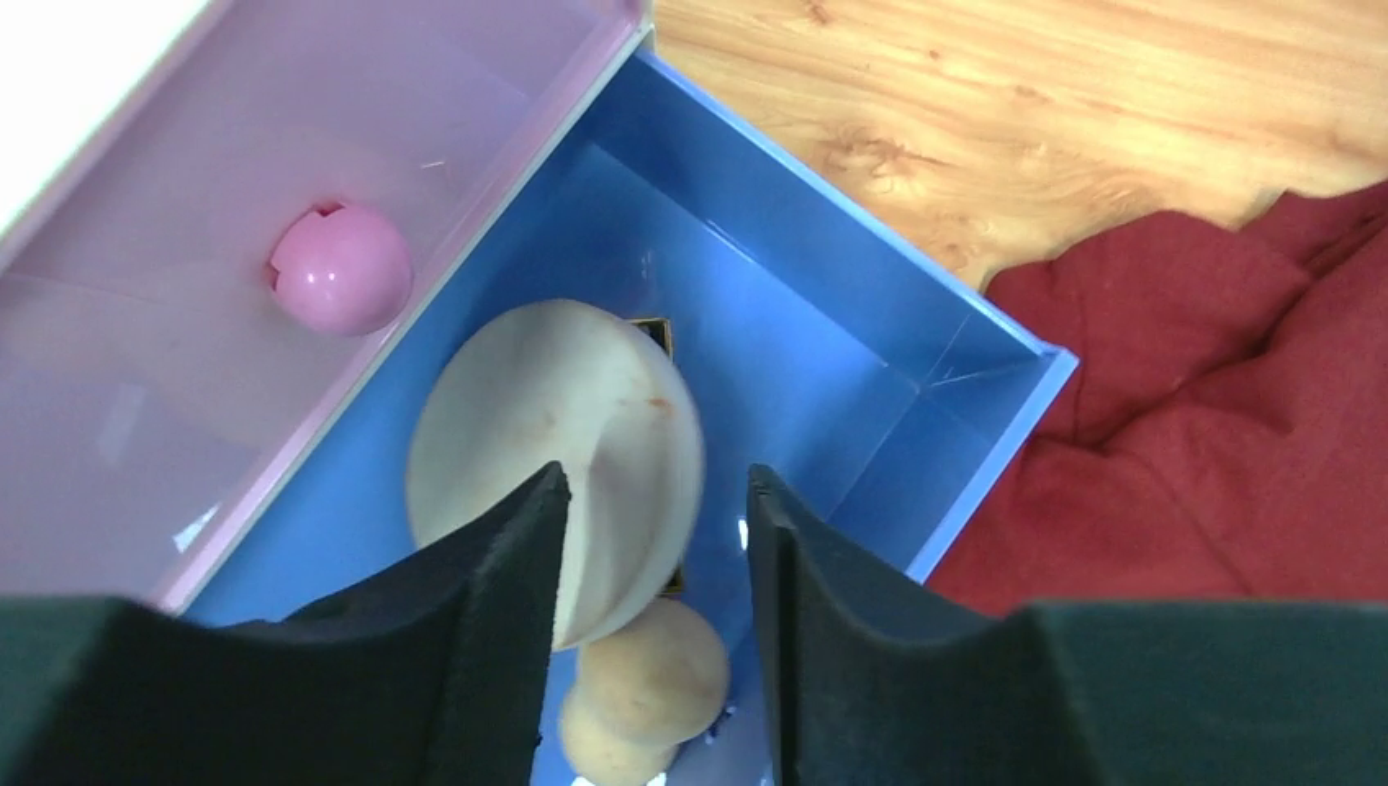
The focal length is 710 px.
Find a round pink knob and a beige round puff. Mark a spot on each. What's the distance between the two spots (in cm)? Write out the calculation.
Round pink knob: at (339, 261), depth ~ 9.4 cm
Beige round puff: at (652, 670), depth ~ 16.8 cm
Gap across the image ~ 9.2 cm
Depth gap = 16.8 - 9.4 = 7.4 cm
Straight-line distance = sqrt(gap across the image**2 + depth gap**2) = sqrt(9.2**2 + 7.4**2) = 11.8 cm
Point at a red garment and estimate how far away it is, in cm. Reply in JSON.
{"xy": [1192, 487], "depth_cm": 27.5}
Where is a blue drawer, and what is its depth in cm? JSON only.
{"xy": [874, 385], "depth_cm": 21.7}
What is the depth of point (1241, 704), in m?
0.03
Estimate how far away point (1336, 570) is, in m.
0.29
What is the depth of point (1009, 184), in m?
0.31
